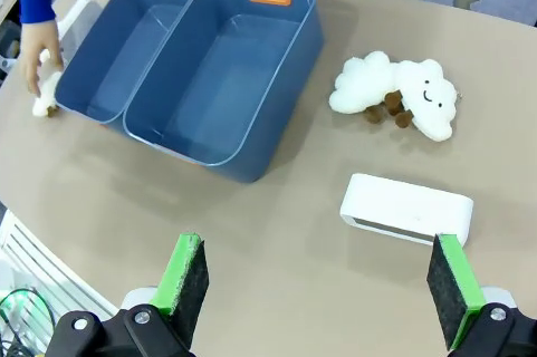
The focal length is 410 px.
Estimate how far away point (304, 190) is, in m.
0.513
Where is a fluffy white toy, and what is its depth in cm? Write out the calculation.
Position in the image: (365, 79)
Edge pixels: (334, 91), (393, 74)
Size in the image = √((393 − 334)² + (91 − 74)²) = 61 px
Actual size ≈ 8.0 cm
Depth = focal length × actual size ÷ size in the image = 410 × 8.0 ÷ 61 = 53.8 cm
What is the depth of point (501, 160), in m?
0.458
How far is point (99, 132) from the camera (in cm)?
65.7
